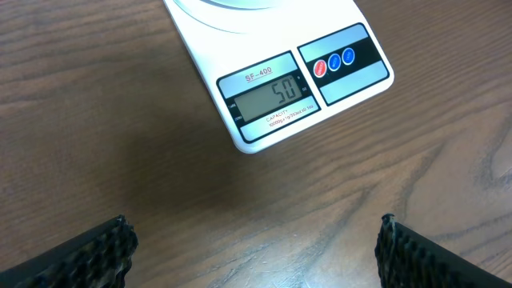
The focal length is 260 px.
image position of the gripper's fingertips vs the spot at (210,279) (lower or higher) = higher
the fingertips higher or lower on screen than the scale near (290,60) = lower
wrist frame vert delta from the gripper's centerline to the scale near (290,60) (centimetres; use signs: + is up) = +4.1
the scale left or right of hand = right
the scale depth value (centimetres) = 20.9
